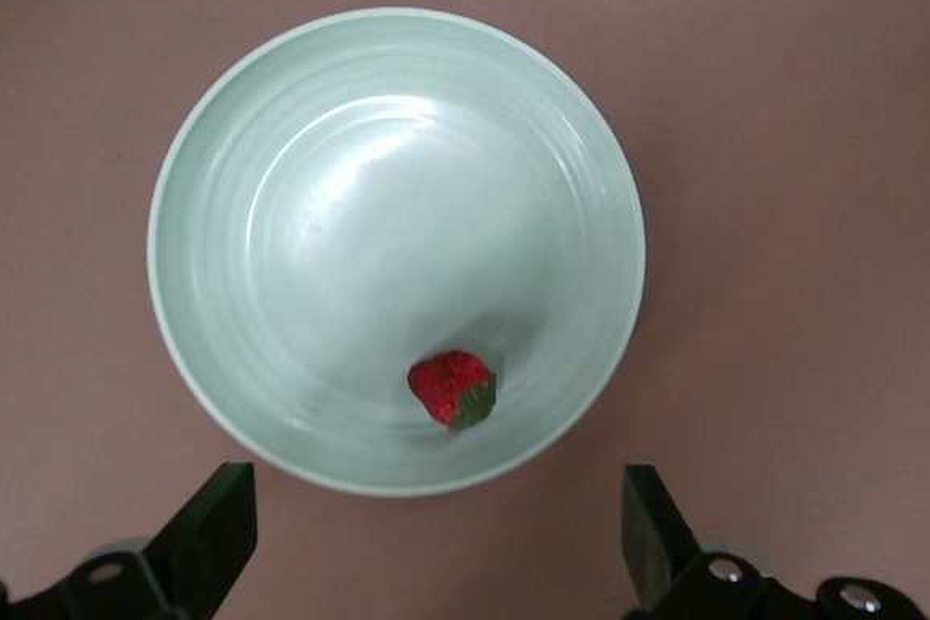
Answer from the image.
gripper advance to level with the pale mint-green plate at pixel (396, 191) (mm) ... 109
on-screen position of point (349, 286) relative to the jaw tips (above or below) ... above
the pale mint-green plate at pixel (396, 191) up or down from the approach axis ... up
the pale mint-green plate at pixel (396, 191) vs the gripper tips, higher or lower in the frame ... higher
